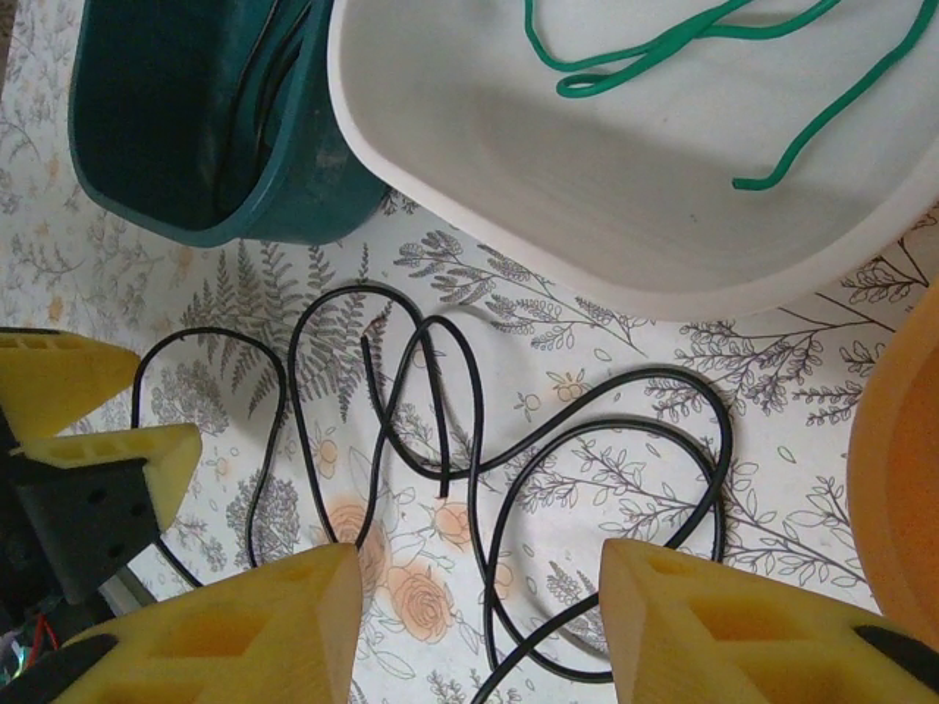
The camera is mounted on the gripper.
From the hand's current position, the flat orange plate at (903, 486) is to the right.
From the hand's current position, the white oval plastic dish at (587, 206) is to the right.
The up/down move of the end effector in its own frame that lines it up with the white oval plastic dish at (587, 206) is 35 millimeters up.
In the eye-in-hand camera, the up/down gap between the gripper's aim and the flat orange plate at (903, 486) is 8 millimeters up.
